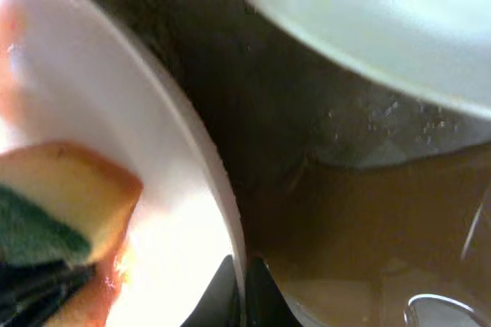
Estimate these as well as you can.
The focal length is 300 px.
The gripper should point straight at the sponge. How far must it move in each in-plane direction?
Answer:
I'd say 61 millimetres left and 20 millimetres up.
